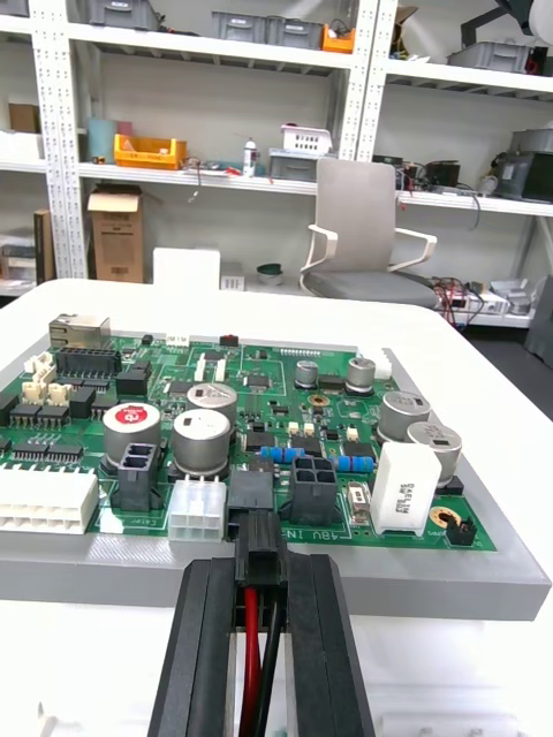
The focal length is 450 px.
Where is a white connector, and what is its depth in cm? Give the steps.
Position in the image: (23, 500)
Edge pixels: (48, 532), (49, 471)
Apparent size = √((49 - 48)² + (532 - 471)²) = 61 px
True size ≈ 1.7 cm
Depth = focal length × true size / apparent size = 450 × 1.7 / 61 = 12.5 cm
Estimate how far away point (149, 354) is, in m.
0.234
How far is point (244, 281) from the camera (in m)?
2.805
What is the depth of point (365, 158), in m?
2.302
